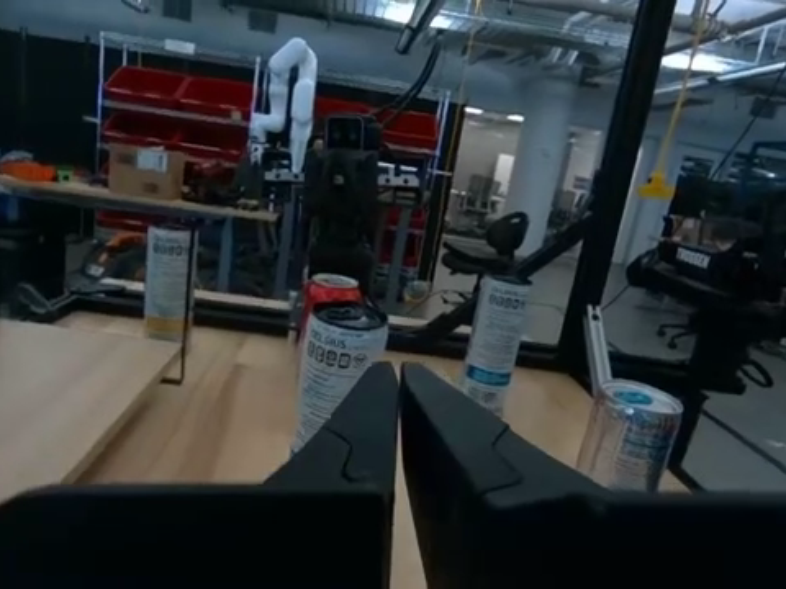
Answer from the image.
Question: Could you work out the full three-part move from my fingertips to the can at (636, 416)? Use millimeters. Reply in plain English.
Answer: The displacement from the fingertips to the can at (636, 416) in the end-effector frame is 170 millimeters right, 134 millimeters down and 203 millimeters forward.

